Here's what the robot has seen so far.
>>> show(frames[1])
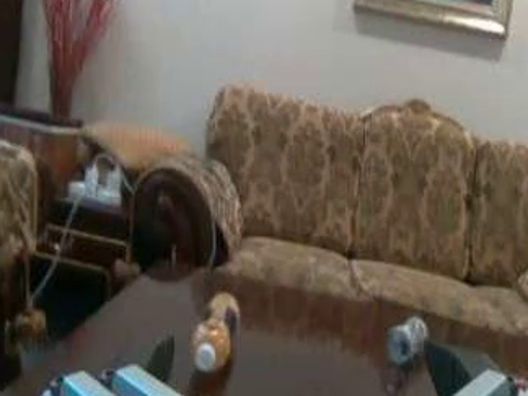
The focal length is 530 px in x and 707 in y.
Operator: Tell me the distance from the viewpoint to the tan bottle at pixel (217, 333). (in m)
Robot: 0.91 meters
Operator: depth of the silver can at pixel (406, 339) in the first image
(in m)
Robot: 1.12 meters
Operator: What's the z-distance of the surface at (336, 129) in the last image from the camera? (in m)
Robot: 2.54 meters
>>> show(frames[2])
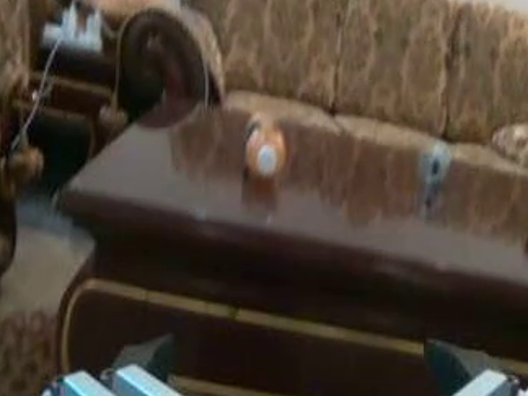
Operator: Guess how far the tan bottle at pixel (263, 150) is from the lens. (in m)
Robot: 0.85 meters
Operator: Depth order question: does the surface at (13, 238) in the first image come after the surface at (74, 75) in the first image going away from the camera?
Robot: No
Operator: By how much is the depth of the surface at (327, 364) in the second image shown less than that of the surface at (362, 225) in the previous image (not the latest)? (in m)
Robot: 1.71 meters
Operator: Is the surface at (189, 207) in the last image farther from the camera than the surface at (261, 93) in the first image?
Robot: No
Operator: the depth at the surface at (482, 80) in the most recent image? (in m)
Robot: 2.46 meters
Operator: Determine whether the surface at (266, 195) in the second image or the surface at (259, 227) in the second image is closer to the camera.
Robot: The surface at (259, 227) in the second image
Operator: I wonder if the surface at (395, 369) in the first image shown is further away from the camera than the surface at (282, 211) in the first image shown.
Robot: No
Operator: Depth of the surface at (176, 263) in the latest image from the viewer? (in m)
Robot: 0.72 meters
